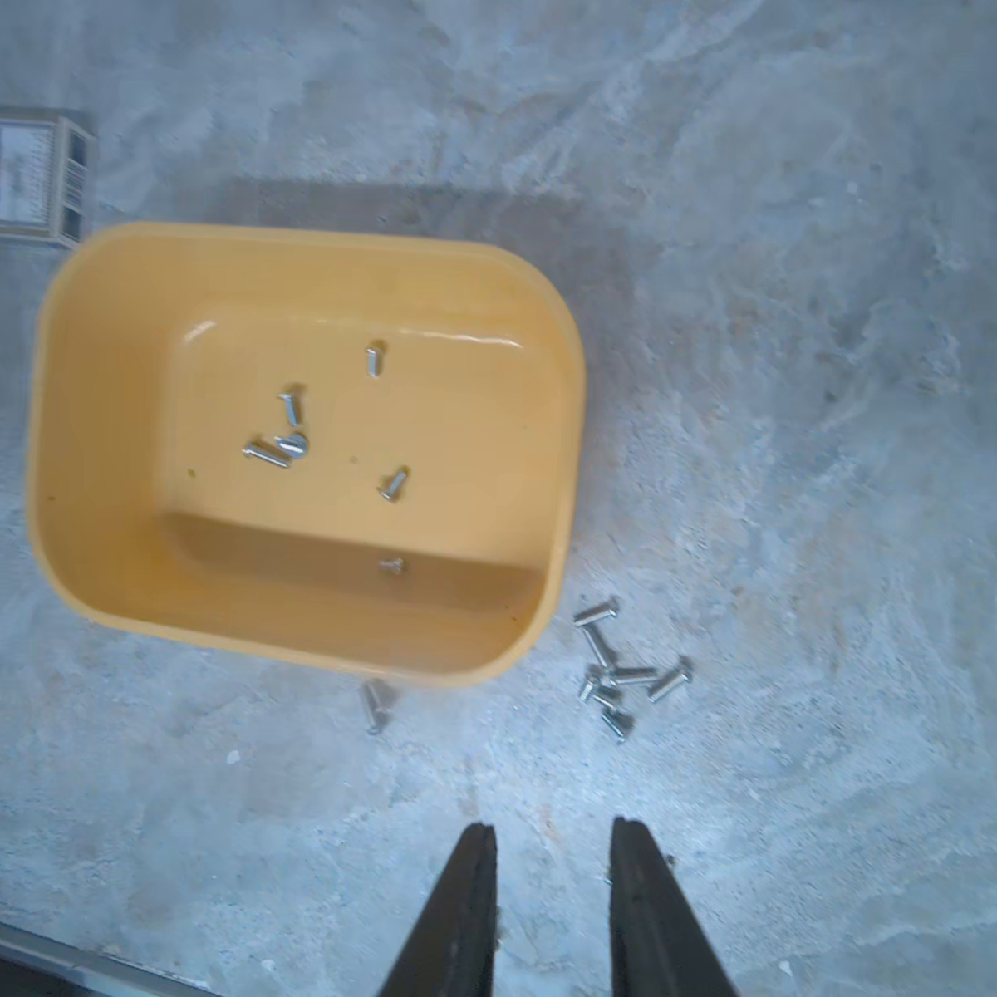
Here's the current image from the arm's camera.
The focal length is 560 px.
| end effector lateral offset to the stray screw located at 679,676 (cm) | right: 6 |
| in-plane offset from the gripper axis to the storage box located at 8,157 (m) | left: 0.31 and up: 0.12 |
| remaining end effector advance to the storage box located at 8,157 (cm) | 30 |
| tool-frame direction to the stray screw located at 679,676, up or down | down |
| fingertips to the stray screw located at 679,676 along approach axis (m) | 0.15 |
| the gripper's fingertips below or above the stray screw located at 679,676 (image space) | below |
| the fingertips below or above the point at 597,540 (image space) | below |
